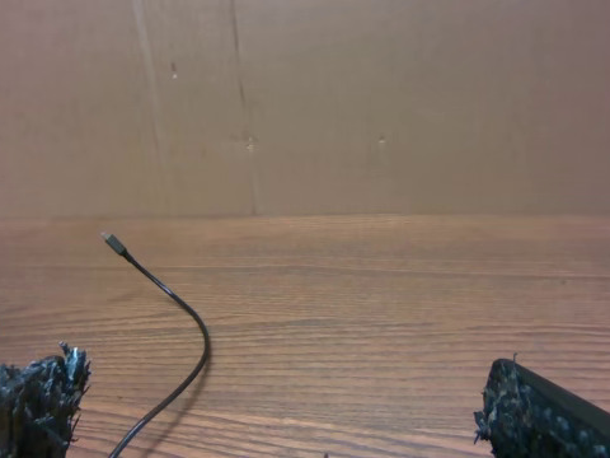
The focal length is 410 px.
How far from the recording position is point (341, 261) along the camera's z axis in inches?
20.08

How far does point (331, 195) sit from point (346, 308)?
0.245 metres

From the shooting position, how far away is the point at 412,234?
0.561 m

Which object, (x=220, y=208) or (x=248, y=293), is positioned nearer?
(x=248, y=293)

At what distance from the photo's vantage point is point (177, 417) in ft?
1.030

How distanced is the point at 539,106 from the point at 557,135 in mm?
48

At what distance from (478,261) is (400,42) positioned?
0.951 feet

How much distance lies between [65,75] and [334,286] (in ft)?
1.700

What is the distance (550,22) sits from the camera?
50.1cm

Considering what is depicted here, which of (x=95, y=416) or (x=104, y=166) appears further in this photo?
(x=104, y=166)

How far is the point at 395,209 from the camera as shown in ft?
2.055

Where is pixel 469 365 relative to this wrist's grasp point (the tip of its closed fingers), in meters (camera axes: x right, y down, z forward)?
(0.139, 0.078, 0.249)

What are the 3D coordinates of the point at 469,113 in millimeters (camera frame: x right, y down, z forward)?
(218, -153, 557)

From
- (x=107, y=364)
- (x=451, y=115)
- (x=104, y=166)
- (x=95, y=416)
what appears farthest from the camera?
(x=104, y=166)

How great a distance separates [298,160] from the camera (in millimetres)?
616

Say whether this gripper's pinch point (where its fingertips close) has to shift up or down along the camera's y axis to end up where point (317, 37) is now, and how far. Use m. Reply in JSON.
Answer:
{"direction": "up", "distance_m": 0.286}

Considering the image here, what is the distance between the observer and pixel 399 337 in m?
0.379

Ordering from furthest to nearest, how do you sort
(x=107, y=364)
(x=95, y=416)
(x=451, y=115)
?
(x=451, y=115) → (x=107, y=364) → (x=95, y=416)

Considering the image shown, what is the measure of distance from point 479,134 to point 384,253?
215mm

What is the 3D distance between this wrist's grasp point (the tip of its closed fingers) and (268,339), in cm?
30.5

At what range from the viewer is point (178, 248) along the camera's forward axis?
574mm

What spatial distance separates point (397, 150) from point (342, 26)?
181 mm

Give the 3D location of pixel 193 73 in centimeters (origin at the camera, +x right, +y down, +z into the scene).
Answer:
(-15.9, -22.3, 58.1)

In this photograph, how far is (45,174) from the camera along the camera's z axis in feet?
2.248

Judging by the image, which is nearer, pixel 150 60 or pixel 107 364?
pixel 107 364

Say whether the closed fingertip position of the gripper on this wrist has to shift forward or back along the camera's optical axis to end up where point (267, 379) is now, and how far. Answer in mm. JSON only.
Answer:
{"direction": "forward", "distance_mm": 249}

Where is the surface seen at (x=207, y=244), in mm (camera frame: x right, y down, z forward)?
(-137, 22, 576)
